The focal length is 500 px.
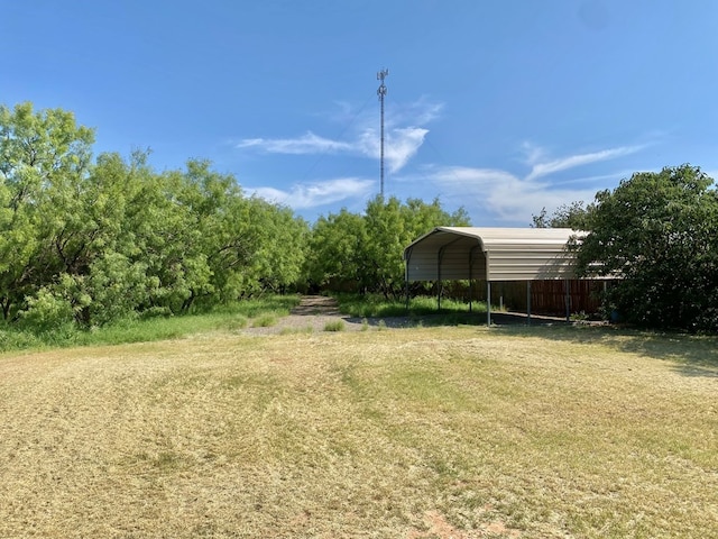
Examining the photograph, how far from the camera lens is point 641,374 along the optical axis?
7.00 meters

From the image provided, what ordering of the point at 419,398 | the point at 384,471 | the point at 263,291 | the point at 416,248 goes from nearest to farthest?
the point at 384,471 < the point at 419,398 < the point at 416,248 < the point at 263,291

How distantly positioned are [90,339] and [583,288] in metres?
14.3

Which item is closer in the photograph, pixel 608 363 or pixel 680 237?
pixel 608 363

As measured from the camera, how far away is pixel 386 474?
12.6 feet

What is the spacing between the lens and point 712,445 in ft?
14.0

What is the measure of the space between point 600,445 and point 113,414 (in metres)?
4.92

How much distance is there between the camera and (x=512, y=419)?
5.07m

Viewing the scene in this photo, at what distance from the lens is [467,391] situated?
616 centimetres

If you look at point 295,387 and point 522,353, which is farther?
point 522,353

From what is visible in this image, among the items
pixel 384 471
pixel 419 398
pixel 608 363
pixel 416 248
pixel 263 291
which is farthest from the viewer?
pixel 263 291

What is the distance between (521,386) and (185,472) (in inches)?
162

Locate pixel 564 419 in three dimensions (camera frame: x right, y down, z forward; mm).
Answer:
(2063, 1501, 5027)

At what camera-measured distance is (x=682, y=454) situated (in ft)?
13.4

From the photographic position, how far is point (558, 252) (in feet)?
47.7

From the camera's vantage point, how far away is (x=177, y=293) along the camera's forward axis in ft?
49.5

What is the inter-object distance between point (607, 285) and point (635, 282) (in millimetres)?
2133

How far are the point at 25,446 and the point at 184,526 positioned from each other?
2.48 m

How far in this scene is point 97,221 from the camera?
12031 millimetres

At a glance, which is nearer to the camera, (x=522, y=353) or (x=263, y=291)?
(x=522, y=353)

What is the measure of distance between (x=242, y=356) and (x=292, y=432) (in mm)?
4164

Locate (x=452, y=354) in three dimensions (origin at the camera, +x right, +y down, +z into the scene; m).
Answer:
(1.57, 1.42, 8.42)

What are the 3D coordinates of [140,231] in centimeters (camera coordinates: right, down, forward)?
(-589, -101, 1354)
